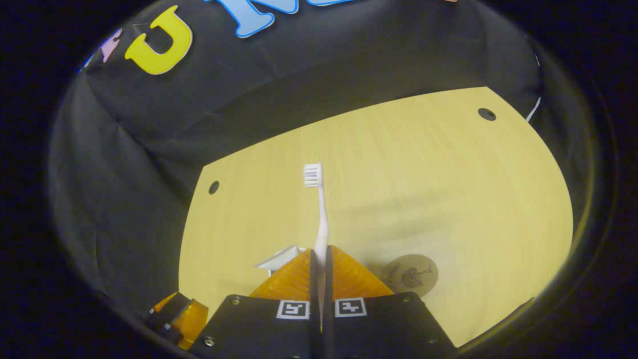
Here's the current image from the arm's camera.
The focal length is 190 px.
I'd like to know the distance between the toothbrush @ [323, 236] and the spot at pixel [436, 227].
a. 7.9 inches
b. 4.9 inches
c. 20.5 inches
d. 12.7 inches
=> a
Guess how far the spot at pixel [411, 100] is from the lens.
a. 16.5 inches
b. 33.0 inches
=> a
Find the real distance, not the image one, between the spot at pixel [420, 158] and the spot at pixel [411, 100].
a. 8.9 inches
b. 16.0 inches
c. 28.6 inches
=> a
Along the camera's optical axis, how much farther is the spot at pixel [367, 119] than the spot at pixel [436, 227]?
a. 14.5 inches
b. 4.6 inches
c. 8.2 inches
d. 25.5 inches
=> c
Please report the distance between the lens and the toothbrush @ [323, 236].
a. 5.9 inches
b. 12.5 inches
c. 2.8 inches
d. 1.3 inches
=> a
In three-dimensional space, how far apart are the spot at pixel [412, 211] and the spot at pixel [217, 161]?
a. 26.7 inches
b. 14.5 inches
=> a
